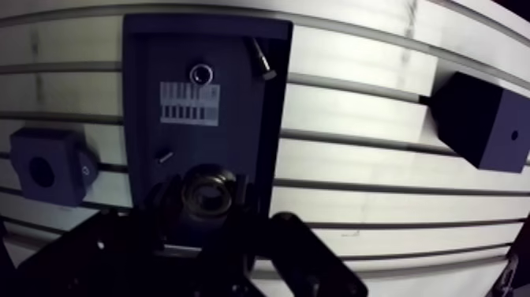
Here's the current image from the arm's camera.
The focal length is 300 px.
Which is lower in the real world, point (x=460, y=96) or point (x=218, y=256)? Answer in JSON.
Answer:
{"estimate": "point (x=460, y=96)"}
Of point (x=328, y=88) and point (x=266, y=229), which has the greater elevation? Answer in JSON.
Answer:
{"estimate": "point (x=266, y=229)"}
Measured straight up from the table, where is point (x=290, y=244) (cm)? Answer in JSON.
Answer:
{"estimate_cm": 16.2}
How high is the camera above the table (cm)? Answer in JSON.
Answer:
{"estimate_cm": 24.9}
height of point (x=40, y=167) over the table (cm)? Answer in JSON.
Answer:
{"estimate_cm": 1.6}
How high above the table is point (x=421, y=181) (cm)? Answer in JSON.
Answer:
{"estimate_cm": 0.0}
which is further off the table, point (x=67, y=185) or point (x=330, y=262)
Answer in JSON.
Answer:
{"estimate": "point (x=330, y=262)"}
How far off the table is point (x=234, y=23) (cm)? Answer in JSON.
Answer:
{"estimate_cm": 3.0}
